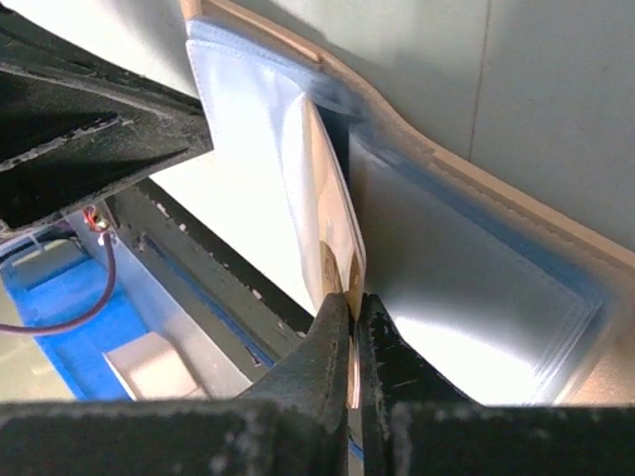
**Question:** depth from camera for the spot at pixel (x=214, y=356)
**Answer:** 44.1 centimeters

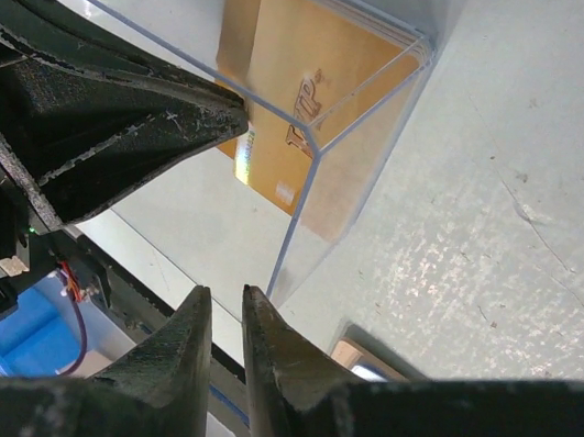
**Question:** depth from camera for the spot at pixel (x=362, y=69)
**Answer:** 14.8 centimeters

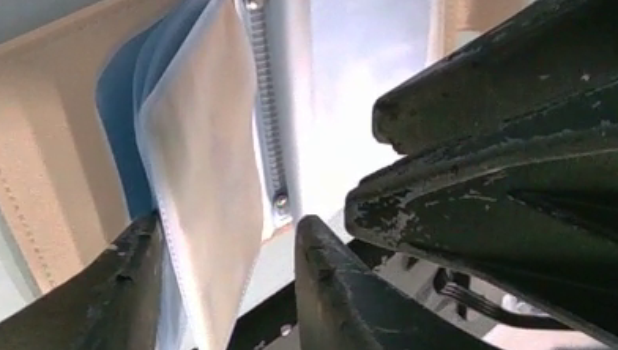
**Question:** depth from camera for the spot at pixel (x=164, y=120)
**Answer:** 14.8 centimeters

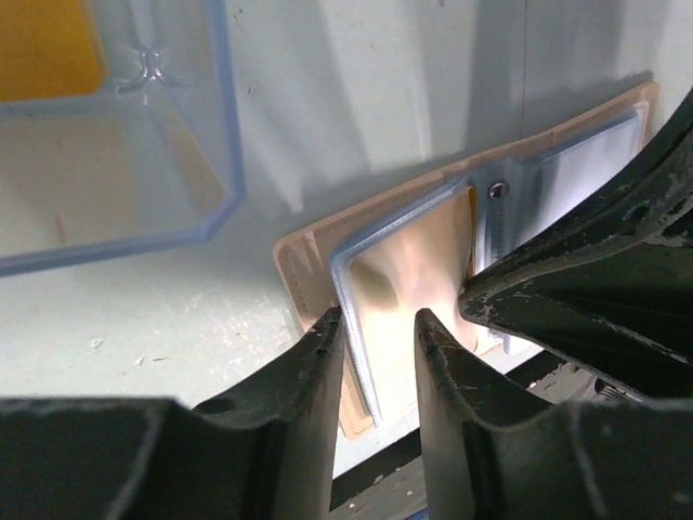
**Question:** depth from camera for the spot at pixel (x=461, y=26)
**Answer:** 12.4 centimeters

